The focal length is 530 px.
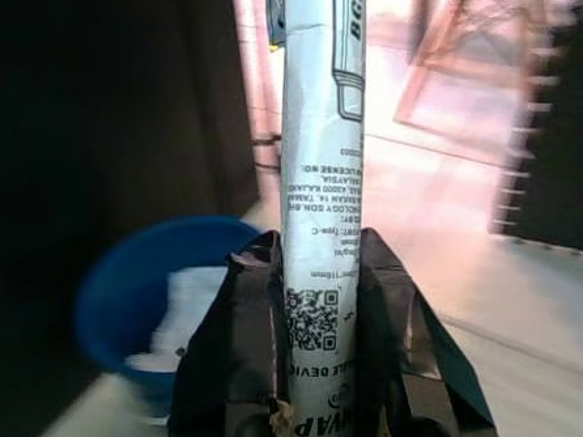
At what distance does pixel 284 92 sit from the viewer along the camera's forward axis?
0.280 feet

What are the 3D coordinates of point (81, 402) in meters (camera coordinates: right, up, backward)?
(-0.374, -0.325, -0.940)

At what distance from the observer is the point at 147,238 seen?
864mm

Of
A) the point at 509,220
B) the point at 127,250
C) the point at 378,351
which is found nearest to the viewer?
the point at 378,351

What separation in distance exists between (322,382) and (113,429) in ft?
3.068

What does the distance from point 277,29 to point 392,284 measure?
1.84 inches

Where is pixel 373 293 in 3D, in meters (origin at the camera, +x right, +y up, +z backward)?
(0.012, -0.011, -0.084)

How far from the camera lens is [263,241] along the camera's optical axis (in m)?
0.103

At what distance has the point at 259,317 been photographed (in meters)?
0.077

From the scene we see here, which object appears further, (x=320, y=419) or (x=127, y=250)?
(x=127, y=250)

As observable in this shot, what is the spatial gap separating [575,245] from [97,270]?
35.82 inches

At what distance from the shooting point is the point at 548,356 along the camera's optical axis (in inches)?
36.52

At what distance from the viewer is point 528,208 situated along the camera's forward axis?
1.095 metres

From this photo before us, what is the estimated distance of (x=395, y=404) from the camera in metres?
0.072

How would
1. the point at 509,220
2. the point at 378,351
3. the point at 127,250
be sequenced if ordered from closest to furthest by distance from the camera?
the point at 378,351 < the point at 127,250 < the point at 509,220

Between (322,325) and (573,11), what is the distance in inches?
35.12

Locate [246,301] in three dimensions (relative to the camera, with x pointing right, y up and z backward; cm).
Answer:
(-0.7, -1.2, -8.0)

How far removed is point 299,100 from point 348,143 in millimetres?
10

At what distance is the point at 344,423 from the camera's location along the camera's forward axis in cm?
7.9

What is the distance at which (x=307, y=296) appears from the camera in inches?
3.23

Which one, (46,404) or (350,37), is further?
(46,404)

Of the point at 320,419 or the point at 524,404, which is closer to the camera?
the point at 320,419

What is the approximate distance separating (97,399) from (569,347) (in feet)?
2.673
